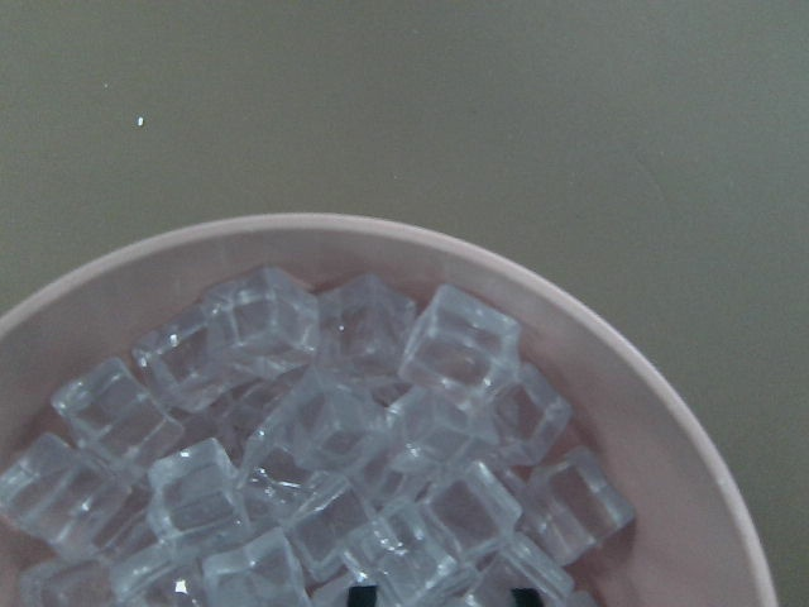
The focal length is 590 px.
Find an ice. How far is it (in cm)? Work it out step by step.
Pixel: (116, 423)
Edges: (78, 380), (152, 461)
Size in pixels = √((152 - 78)² + (461 - 380)²) = 110 px
Actual size ≈ 2.9 cm
Depth = focal length × actual size / size in pixels = 590 × 2.9 / 110 = 15.6 cm
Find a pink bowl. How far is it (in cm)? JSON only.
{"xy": [689, 550], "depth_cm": 14.4}
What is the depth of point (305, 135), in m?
0.227
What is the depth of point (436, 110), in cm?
22.9
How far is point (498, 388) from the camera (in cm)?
15.8
